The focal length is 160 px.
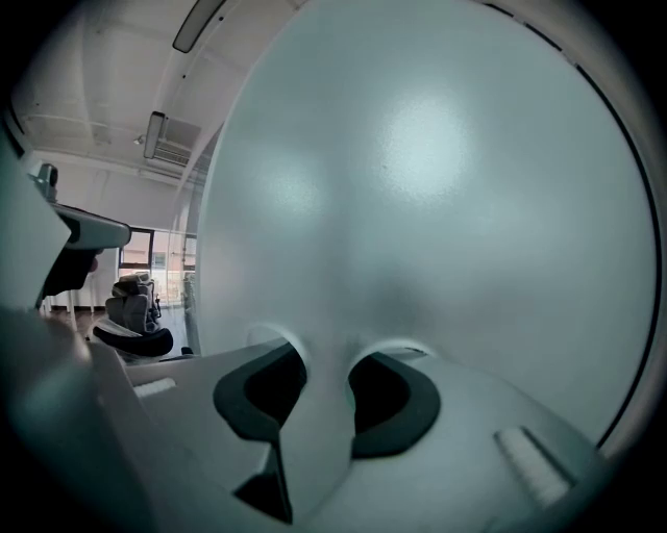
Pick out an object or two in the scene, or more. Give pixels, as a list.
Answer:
- door [438, 208]

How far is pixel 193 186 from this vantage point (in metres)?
1.09
